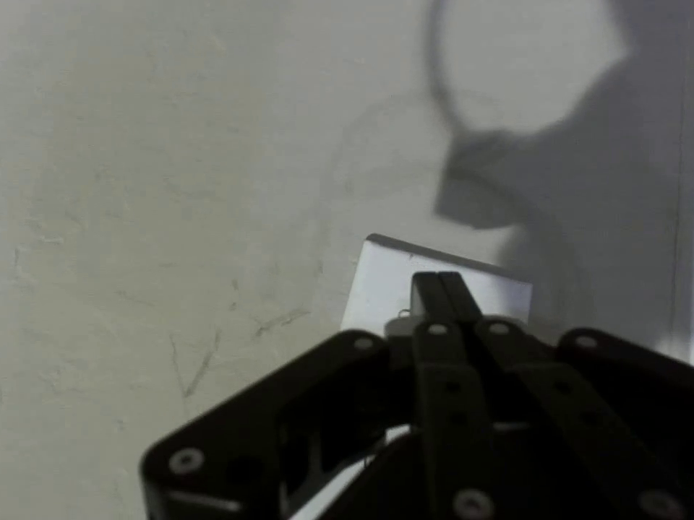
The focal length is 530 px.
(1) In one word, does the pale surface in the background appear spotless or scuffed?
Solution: Scuffed
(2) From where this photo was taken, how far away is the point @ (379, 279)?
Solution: 9.5 inches
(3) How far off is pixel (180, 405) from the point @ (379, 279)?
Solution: 4.0 inches
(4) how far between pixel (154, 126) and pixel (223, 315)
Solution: 4.0 inches
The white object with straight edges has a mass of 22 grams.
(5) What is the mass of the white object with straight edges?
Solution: The white object has a mass of 22 grams.
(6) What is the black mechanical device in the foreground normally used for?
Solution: It is normally used for grasping and holding objects.
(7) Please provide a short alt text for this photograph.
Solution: A black gripper is positioned over a white, straight-edged object on a pale surface, with a shadow at the upper right.
